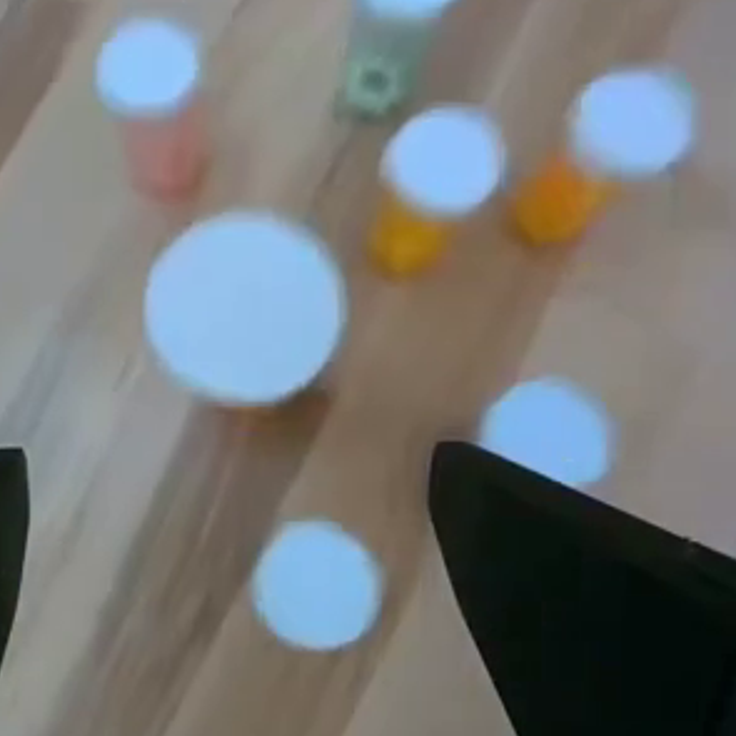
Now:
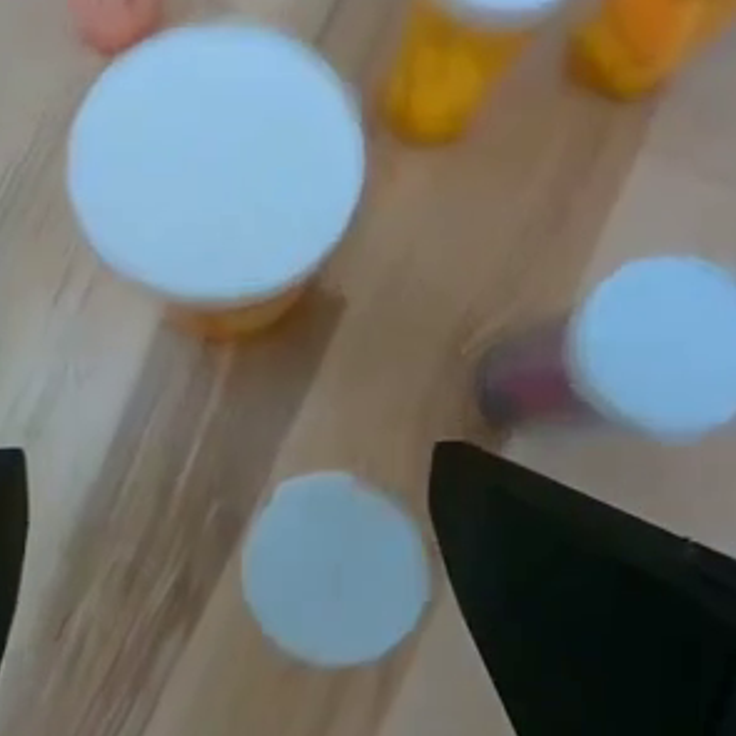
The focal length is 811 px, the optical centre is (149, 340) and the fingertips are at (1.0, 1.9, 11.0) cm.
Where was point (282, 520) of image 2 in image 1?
[285, 553]
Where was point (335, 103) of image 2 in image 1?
[323, 275]
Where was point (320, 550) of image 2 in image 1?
[311, 574]
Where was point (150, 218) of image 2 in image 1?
[201, 346]
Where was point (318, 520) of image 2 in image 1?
[310, 556]
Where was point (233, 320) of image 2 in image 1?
[249, 410]
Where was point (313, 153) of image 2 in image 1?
[305, 310]
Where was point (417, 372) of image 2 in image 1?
[387, 449]
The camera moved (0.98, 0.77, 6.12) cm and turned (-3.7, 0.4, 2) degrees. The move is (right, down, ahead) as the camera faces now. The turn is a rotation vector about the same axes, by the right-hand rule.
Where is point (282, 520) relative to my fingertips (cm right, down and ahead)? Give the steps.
Same point in image 1: (285, 553)
Lens distortion: small, but there's too little parallax to triangulate reliably
Depth ≈ 11.9 cm
Right of the camera = (x - centre x) * depth / focal length = (282 - 149) * 11.9 / 811 = 2.0 cm
Down from the camera = (y - centre y) * depth / focal length = (520 - 340) * 11.9 / 811 = 2.6 cm
Offset = (right, down, depth) - fingertips = (2.0, 2.6, 11.9) - (1.0, 1.9, 11.0) = (1.0, 0.7, 0.9) cm
Between the fingers? maybe
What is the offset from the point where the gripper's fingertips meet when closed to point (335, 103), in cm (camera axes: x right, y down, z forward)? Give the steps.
Same point in image 1: (323, 275)
Lens distortion: small
Corrected for the turn = (323, 275) rotated by (3.7, -0.4, -2) degrees = (315, 216)
Shift in y = 216 - 103 = 113 px
Pixels from centre = 216 - 340 = -124 px
Depth = (focal length * move down - pixels from centre * move ahead) / shift = (811 * 0.77 - (-124) * 6.12) / 113 = (624.47 - (-758.88)) / 113 = 1383.35 / 113 = 12.2 cm
Right of the camera = (x - centre x) * depth / focal length = (335 - 149) * 12.2 / 811 = 2.8 cm
Down from the camera = (y - centre y) * depth / focal length = (103 - 340) * 12.2 / 811 = -3.6 cm
Offset = (right, down, depth) - fingertips = (2.8, -3.6, 12.2) - (1.0, 1.9, 11.0) = (1.8, -5.5, 1.2) cm
Between the fingers? no
